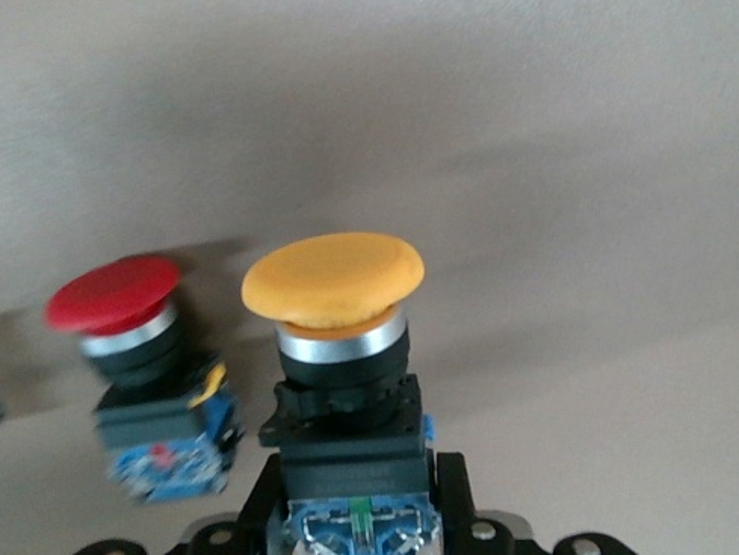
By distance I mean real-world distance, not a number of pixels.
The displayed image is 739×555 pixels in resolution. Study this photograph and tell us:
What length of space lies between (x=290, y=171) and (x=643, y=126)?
11.1cm

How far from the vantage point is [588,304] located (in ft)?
0.654

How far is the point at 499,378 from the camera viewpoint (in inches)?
8.36

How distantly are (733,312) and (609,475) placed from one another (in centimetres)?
8.0

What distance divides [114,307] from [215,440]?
0.189 ft

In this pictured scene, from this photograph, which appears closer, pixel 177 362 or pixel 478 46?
pixel 478 46

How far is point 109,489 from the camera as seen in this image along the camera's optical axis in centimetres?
24.1

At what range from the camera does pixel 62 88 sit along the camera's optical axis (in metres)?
0.179

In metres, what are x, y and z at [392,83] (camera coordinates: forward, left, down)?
(0.174, -0.007, -0.058)

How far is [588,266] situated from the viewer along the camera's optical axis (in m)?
0.194

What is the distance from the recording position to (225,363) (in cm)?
21.6

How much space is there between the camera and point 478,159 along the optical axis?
7.15 inches

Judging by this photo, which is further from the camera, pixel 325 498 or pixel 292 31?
pixel 292 31

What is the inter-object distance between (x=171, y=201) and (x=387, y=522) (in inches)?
4.70

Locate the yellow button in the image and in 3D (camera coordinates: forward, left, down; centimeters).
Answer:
(336, 283), at (12.2, 0.7, 0.1)

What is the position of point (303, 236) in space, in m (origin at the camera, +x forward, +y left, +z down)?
(0.195, 0.022, -0.013)

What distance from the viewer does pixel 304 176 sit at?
0.187 metres

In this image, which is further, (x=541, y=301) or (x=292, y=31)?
(x=541, y=301)
